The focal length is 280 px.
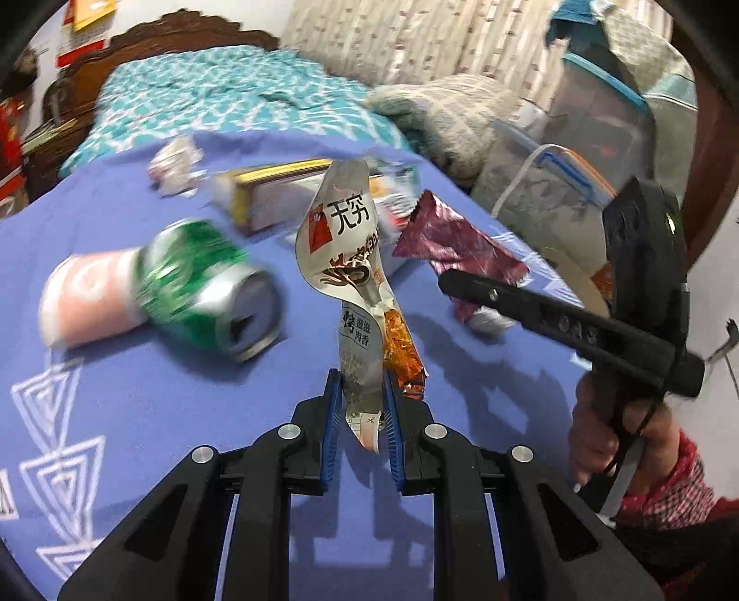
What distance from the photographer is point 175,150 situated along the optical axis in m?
0.258

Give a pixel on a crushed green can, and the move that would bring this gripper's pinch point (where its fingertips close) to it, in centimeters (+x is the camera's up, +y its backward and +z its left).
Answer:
(208, 286), offset (4.7, -0.4, 8.1)

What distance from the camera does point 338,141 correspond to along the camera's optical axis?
0.494 m

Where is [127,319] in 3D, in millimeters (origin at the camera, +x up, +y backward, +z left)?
(-6, -133, 147)

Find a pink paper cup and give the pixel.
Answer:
[87,296]

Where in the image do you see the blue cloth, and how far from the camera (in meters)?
[139,417], 0.120 meters

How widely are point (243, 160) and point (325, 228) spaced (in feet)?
1.295

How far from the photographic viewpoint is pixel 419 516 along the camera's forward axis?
13.3 centimetres

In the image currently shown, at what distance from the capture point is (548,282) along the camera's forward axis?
1.236 ft

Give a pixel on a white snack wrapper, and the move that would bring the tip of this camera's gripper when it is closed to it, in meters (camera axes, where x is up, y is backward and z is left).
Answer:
(348,258), offset (0.054, 0.029, 0.005)

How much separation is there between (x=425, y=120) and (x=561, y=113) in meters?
0.377

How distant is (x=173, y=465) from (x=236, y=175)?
23.0 centimetres

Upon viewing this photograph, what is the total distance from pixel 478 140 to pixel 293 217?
63.4 centimetres

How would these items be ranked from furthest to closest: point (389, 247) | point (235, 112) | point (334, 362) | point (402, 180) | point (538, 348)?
point (235, 112)
point (402, 180)
point (538, 348)
point (389, 247)
point (334, 362)

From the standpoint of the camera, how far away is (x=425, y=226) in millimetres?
174

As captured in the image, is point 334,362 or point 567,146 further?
point 567,146

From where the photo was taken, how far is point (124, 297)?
12.6 centimetres

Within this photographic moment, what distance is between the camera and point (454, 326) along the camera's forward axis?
0.811ft

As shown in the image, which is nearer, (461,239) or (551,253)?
(461,239)

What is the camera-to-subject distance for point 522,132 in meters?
0.506

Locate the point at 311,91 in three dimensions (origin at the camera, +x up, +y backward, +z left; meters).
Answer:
(0.945, -0.941, 0.219)
